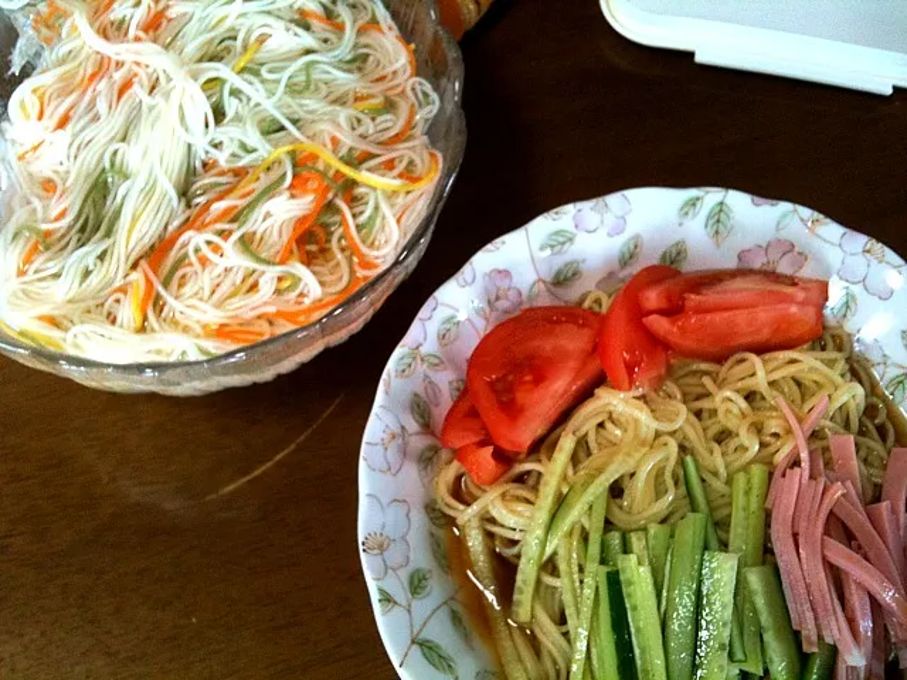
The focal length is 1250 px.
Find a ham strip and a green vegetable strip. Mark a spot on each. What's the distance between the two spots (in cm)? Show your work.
Ham strip: pixel (792, 561), depth: about 42.2 cm
Green vegetable strip: pixel (753, 561), depth: about 43.0 cm
Offset across the image: about 1.2 cm
Depth offset = 43.0 - 42.2 = 0.8 cm
Total distance = sqrt(offset across the image^2 + depth offset^2) = sqrt(1.2^2 + 0.8^2) = 1.4 cm
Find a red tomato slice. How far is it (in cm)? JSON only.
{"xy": [730, 291], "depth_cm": 46.5}
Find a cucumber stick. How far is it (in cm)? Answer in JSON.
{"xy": [539, 531], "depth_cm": 44.3}
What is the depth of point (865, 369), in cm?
48.6
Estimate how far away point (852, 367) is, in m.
0.487
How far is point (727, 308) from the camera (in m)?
0.463
